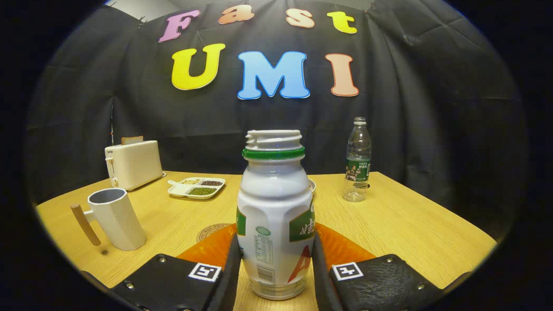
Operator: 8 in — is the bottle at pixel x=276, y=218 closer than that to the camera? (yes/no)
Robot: yes
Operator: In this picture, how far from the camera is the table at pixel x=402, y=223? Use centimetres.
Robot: 24.4 cm
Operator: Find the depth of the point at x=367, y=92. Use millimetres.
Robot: 781 mm
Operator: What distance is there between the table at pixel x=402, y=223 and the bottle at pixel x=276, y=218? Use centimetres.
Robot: 30.6 cm
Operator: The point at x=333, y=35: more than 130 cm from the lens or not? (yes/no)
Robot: no
